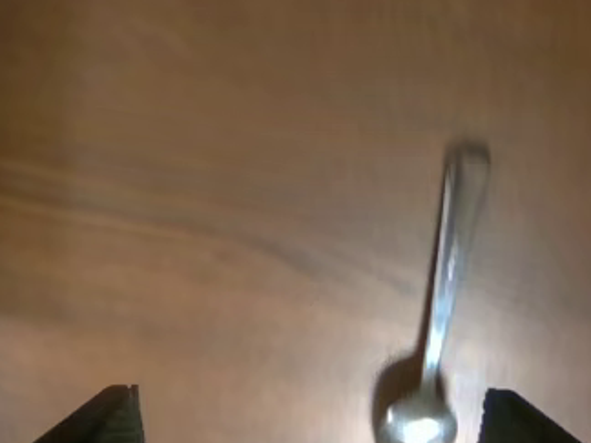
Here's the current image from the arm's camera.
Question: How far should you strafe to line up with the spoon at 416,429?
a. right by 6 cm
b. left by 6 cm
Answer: a. right by 6 cm

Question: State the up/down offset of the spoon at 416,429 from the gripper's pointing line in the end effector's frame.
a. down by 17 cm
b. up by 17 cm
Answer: a. down by 17 cm

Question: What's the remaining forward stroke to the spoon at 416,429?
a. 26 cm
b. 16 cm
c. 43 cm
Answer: b. 16 cm

